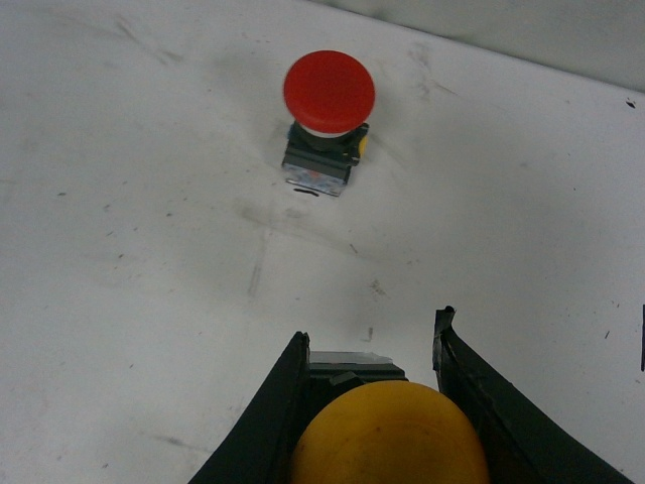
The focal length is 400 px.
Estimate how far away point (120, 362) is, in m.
0.201
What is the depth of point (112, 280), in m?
0.212
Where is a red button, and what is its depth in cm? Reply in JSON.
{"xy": [330, 95], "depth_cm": 16.6}
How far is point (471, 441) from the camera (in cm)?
7.1
